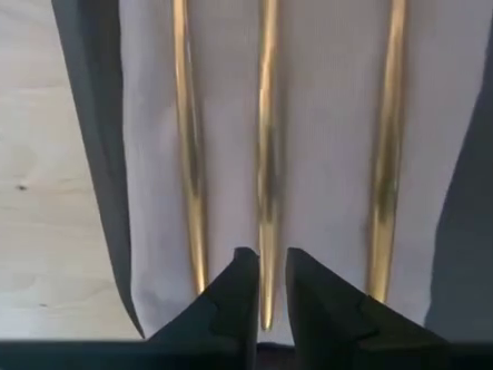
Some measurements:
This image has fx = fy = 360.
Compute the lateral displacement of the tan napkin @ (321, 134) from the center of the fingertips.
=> Roughly 1.7cm to the right for the tan napkin @ (321, 134).
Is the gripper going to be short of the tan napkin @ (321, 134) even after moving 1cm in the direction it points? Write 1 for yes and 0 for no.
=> 1
